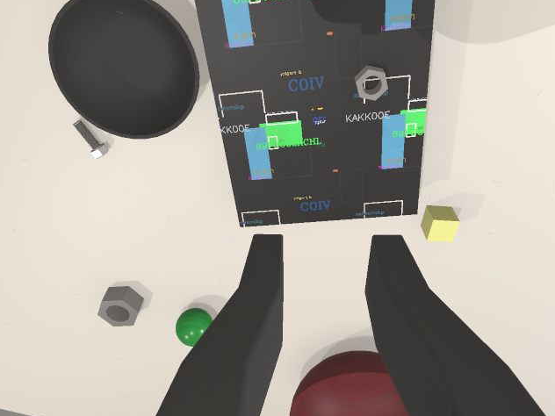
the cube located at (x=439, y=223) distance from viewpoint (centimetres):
37
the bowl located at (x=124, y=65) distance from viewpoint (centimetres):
32
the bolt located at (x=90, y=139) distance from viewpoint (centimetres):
35
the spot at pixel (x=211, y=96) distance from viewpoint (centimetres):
33
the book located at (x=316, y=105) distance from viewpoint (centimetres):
30
